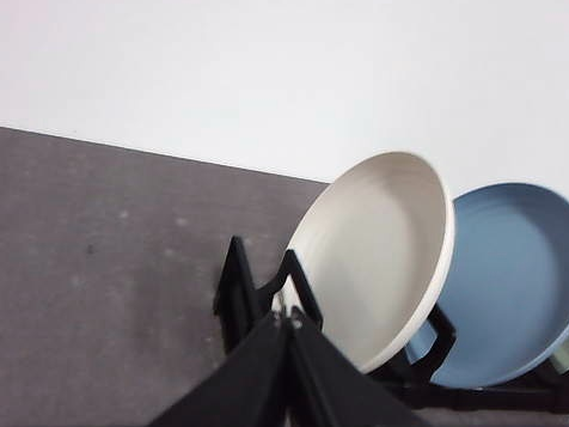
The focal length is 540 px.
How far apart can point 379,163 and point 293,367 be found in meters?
0.389

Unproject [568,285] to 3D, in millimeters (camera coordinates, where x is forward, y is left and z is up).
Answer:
(431, -225, -57)

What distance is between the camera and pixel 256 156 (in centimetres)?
83.6

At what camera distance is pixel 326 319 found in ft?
1.553

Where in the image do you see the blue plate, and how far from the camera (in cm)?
(518, 280), 47.7 cm

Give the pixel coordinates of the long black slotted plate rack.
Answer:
(240, 293)

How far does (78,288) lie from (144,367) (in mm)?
108

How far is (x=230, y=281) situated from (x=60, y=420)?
7.01 inches

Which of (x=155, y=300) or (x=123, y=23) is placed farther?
(x=123, y=23)

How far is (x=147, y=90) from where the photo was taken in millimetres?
754

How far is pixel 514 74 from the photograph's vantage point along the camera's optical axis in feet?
2.800

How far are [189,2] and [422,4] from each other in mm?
326

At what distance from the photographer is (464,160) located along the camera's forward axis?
3.004 ft

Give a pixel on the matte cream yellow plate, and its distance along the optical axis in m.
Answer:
(379, 250), 0.464 m

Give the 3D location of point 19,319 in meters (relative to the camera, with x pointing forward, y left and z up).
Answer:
(0.426, 0.206, -0.083)

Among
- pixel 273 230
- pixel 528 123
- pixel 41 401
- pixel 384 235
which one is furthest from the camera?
pixel 528 123

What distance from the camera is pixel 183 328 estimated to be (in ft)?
1.546

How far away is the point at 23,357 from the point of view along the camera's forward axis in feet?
1.294

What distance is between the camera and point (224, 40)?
2.442ft

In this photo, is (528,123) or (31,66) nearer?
(31,66)
